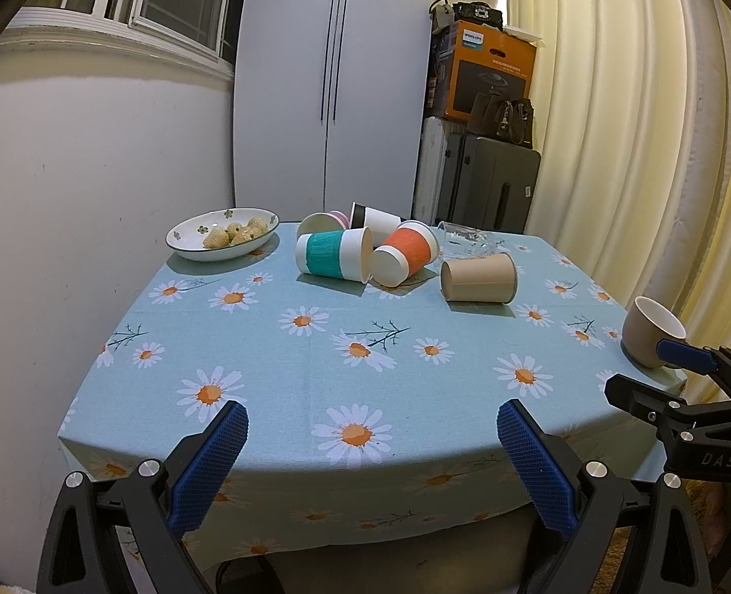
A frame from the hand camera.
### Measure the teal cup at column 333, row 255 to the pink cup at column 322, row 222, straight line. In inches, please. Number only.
3.2

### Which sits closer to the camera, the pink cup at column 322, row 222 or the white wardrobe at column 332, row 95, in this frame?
pink cup

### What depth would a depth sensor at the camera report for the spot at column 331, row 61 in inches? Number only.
49.0

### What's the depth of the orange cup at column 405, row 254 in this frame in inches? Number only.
15.5

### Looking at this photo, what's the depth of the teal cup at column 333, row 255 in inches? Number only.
15.1

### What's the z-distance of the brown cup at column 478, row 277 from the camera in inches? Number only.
14.3

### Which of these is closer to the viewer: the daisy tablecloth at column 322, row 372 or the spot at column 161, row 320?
daisy tablecloth at column 322, row 372

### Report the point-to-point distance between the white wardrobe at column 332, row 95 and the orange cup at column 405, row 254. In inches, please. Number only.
54.7

